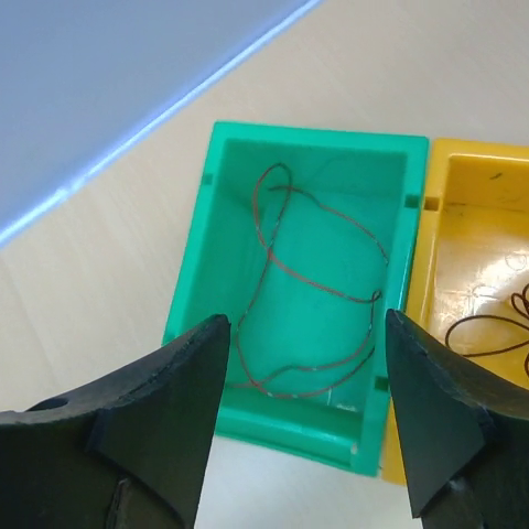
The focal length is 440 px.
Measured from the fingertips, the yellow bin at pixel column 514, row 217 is 18.5 cm away.
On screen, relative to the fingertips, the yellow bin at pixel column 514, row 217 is higher.
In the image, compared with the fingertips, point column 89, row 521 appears lower.
